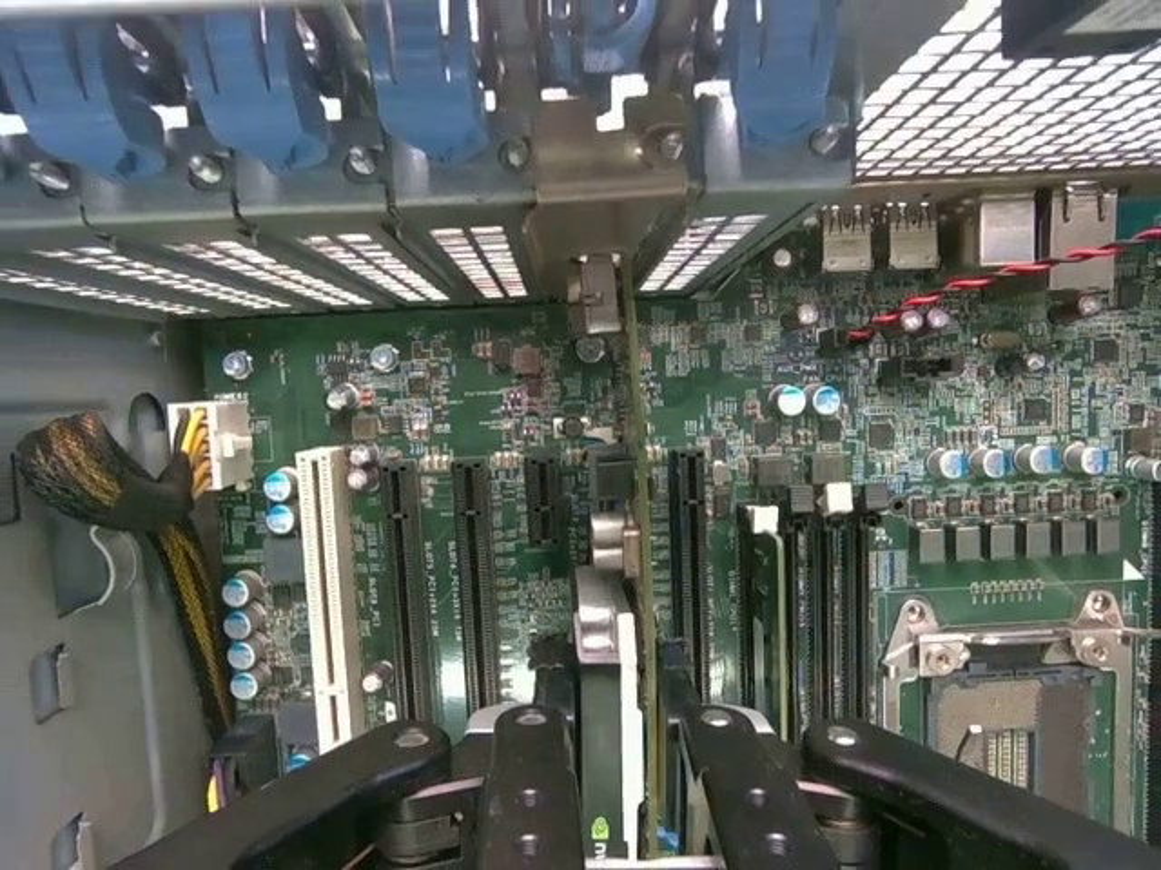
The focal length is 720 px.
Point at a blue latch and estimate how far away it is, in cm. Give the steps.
Position in the image: (427, 82)
Opposite edges: (377, 87), (475, 72)
Size in pixels = √((475 − 377)² + (87 − 72)²) = 99 px
Actual size ≈ 1.1 cm
Depth = focal length × actual size / size in pixels = 720 × 1.1 / 99 = 8.0 cm
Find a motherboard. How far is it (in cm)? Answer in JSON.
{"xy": [507, 388], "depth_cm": 20.4}
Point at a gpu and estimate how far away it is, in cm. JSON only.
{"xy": [614, 626], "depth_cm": 13.3}
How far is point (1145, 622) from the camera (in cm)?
21.2
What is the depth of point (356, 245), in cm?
11.7
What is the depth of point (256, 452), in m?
0.20
